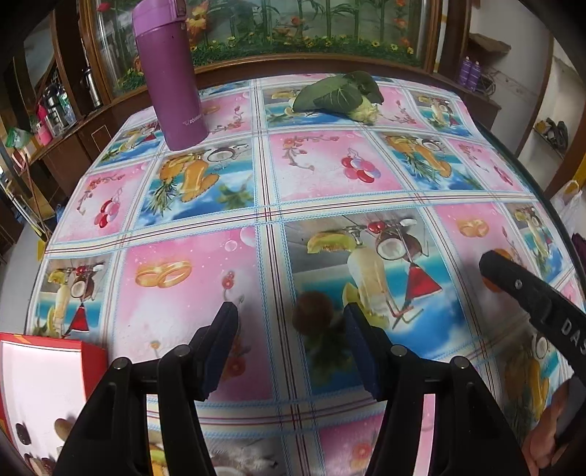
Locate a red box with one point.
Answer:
(55, 385)

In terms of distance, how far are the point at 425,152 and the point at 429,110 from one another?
0.190m

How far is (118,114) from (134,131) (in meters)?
0.960

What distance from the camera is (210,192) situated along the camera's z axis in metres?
0.204

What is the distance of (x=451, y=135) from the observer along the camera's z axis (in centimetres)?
29.2

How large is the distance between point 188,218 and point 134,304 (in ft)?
0.293

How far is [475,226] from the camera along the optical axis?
0.176 m

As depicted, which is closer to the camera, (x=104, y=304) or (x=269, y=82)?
(x=104, y=304)

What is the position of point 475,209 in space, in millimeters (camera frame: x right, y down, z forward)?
(207, -43, 189)

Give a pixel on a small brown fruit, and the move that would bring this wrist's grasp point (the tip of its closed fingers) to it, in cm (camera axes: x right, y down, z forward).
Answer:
(312, 311), offset (1.4, 0.6, 0.9)

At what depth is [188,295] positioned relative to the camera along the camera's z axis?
0.147m

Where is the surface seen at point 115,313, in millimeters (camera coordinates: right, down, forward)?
(-141, 53, 137)

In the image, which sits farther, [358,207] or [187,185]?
[187,185]

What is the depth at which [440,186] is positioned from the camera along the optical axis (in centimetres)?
20.6

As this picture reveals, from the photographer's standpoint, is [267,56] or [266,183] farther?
[267,56]

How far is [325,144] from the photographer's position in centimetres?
24.7

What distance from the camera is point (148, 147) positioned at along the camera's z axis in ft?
0.900

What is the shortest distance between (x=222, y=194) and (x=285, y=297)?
0.115 m

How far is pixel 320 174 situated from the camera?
213 mm
